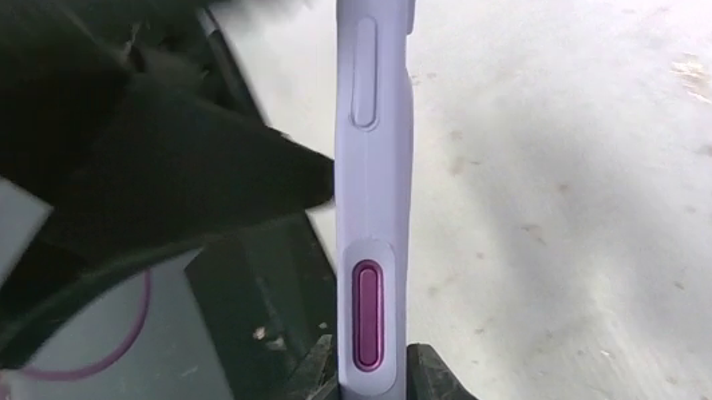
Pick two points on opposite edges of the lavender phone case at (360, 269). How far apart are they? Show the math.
True size ≈ 1.2 cm
Endpoints: (335, 269), (405, 270)
Size in pixels = √((405 − 335)² + (270 − 269)²) = 70 px
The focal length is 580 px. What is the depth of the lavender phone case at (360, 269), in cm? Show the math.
Depth = focal length × true size / size in pixels = 580 × 1.2 / 70 = 9.9 cm
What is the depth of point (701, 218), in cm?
25.6
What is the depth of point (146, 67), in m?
0.386
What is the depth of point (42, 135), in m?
0.156
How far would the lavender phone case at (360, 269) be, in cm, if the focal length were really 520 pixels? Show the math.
Depth = focal length × true size / size in pixels = 520 × 1.2 / 70 = 8.9 cm
